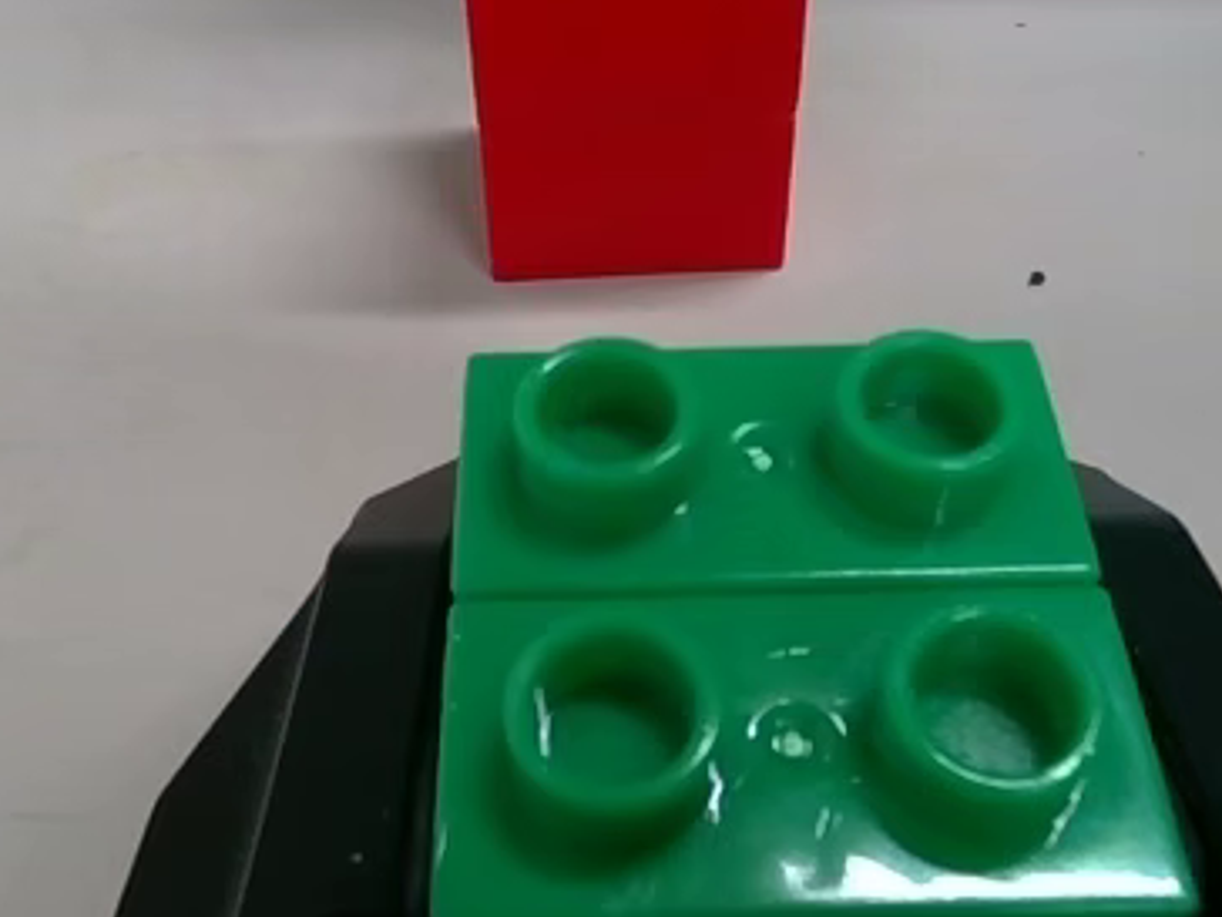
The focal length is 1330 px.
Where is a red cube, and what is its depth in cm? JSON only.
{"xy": [636, 35], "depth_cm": 11.9}
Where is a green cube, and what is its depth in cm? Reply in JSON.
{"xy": [793, 723], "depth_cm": 6.4}
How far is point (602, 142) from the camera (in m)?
0.13
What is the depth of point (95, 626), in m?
0.11
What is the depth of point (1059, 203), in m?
0.15
